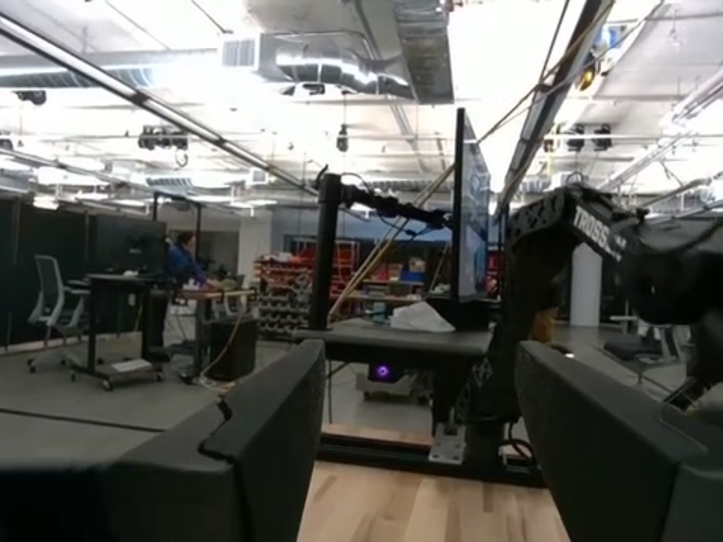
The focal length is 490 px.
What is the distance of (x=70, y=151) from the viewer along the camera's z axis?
16.702ft

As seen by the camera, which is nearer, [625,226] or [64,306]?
[625,226]

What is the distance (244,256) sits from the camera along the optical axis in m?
5.253

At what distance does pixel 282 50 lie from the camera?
3464mm

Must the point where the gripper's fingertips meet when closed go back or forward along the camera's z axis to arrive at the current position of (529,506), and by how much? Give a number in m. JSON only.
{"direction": "forward", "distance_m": 0.503}

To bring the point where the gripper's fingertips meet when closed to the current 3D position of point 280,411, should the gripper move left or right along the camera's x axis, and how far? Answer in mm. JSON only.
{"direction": "left", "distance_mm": 26}

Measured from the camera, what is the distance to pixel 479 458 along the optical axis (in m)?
0.699

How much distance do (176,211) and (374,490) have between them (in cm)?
513.1

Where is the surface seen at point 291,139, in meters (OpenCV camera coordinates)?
(-0.700, -1.321, 4.936)

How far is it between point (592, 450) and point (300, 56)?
3.751 metres

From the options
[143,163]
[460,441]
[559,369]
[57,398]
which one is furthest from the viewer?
[143,163]

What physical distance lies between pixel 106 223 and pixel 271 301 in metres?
1.585

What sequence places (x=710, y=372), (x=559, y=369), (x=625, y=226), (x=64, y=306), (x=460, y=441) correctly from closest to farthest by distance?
(x=559, y=369)
(x=710, y=372)
(x=625, y=226)
(x=460, y=441)
(x=64, y=306)

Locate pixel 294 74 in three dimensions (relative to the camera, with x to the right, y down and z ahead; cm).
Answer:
(-47.8, -140.7, 351.7)

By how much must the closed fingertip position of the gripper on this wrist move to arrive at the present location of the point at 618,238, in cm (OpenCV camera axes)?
(20.4, -4.7, 29.5)

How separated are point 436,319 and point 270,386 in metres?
1.047

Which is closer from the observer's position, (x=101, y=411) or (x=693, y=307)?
(x=693, y=307)

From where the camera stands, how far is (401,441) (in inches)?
30.59

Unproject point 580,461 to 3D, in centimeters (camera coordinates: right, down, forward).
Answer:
(3.5, 3.1, 7.7)

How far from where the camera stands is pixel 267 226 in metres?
5.260

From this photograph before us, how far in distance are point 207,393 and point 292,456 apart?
3.840m

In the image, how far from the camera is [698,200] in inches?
178.81

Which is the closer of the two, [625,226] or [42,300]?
[625,226]

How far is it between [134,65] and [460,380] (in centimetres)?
385.4

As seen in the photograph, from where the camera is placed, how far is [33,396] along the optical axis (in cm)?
337.4

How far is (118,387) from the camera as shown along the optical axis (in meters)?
3.670

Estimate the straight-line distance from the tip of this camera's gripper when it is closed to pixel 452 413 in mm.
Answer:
723
